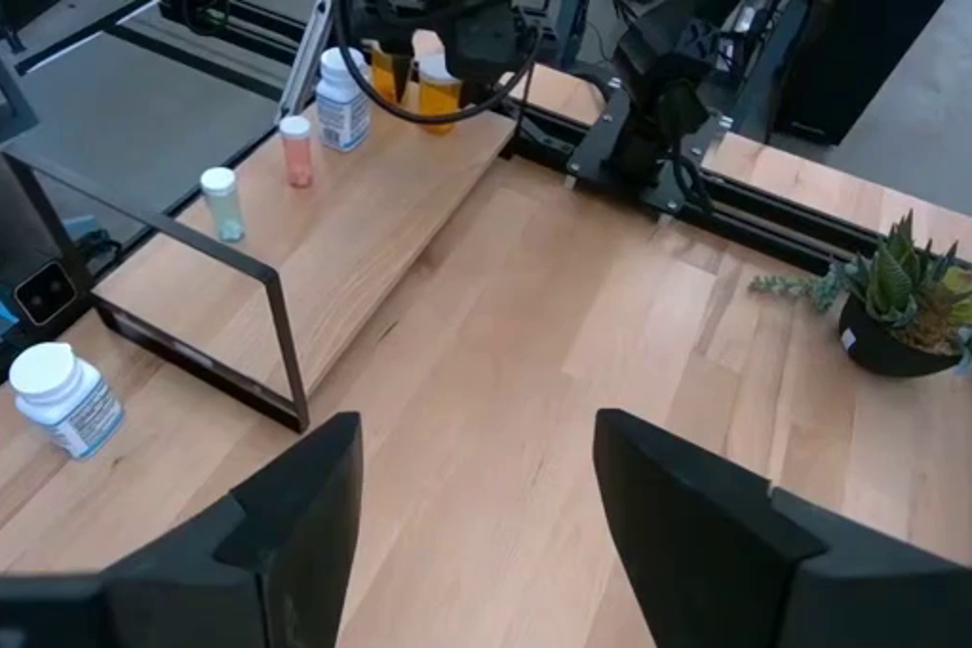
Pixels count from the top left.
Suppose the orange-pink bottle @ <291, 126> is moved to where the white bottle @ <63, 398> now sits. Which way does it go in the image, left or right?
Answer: left
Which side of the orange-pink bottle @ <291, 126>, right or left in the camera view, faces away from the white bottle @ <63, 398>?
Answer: right
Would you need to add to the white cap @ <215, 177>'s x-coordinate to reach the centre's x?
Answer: yes
